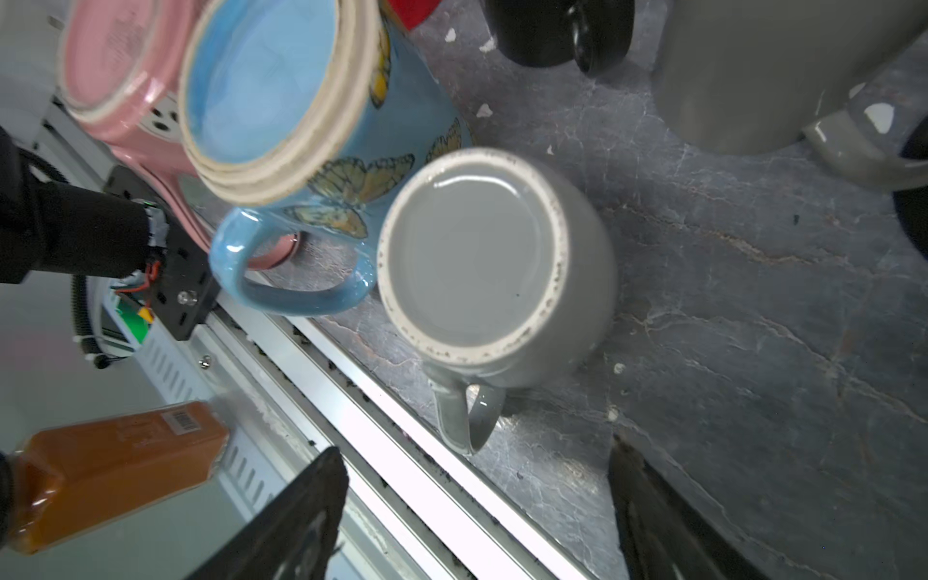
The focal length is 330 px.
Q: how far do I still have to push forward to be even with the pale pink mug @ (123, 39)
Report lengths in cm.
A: I'd say 10.6 centimeters.
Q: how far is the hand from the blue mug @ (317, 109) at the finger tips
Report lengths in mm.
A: Distance is 106 millimeters.
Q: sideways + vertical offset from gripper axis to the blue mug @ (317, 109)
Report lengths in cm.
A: To line the gripper up with the blue mug @ (317, 109) in its own frame, it should move 4.5 centimeters to the left and 8.7 centimeters up.
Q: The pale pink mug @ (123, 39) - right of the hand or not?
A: no
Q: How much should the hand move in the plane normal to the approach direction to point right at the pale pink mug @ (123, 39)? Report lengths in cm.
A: It's 15.3 centimeters to the left and 11.2 centimeters up.
